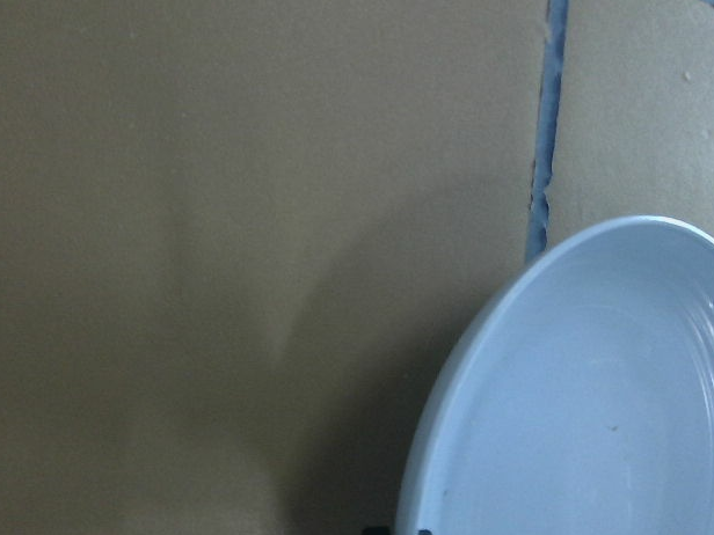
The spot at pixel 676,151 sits 9.4 inches from the camera.
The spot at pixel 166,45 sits 5.7 inches from the camera.
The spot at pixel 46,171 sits 5.3 inches from the camera.
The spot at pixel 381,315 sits 7.0 inches from the camera.
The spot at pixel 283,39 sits 6.3 inches from the camera.
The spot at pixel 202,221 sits 6.0 inches from the camera.
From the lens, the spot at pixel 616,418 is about 8.3 inches away.
